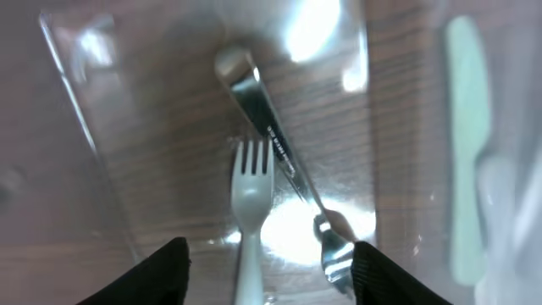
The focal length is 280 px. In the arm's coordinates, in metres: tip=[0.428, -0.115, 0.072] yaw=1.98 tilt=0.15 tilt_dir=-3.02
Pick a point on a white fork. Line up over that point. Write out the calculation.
White fork: at (252, 182)
Going straight down, the gripper lands at: (265, 171)
Offset right in the picture ≈ -0.007 m
Offset up in the picture ≈ -0.007 m
Picture right, in the arm's axes = (cos(yaw), sin(yaw)) = (cos(1.98), sin(1.98)) = (-0.398, 0.917)
Picture up, in the arm's axes = (-sin(yaw), cos(yaw)) = (-0.917, -0.398)
Move = offset right × picture right + offset up × picture up = -0.007 × (-0.398, 0.917) + (-0.007) × (-0.917, -0.398) = (0.009, -0.004) m
Goal = tip + move = (0.428, -0.115) + (0.009, -0.004) = (0.437, -0.119) m
Length of the move = √(0.009² + (-0.004)²) = 0.010 m
Lined up to begin with (within 0.02 m)? 0.010 < 0.02, so yes
